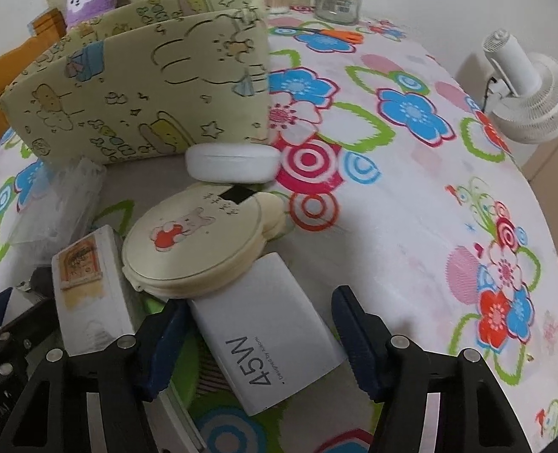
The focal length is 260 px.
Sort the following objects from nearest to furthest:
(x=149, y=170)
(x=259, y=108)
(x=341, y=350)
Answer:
(x=341, y=350)
(x=259, y=108)
(x=149, y=170)

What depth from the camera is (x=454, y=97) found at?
9.07 inches

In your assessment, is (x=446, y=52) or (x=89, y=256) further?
(x=446, y=52)

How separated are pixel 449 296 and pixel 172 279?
0.146 m

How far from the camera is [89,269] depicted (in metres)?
0.102

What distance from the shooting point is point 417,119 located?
0.199 metres

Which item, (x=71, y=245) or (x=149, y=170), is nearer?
(x=71, y=245)

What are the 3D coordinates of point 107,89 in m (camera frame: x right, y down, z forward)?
(-0.096, -0.078, 0.110)

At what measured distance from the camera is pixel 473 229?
146mm

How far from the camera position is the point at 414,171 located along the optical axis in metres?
0.168

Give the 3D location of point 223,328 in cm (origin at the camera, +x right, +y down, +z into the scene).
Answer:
(-2.1, 3.9, 9.2)

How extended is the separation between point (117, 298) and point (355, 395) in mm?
118

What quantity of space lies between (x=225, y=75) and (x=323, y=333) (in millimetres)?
130

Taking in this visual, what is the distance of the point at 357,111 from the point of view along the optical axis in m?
0.200

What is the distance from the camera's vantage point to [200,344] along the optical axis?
0.371 ft

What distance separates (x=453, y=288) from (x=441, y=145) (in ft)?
0.404

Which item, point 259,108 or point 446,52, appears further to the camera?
point 446,52

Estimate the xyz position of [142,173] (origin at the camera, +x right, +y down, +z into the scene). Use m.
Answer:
(-0.098, -0.038, 0.168)

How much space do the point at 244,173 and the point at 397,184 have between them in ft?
0.335

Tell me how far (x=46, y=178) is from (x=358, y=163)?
274 mm

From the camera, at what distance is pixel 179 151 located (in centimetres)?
16.5

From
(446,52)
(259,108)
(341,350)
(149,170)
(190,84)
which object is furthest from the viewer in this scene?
(446,52)

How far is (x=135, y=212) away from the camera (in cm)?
15.2
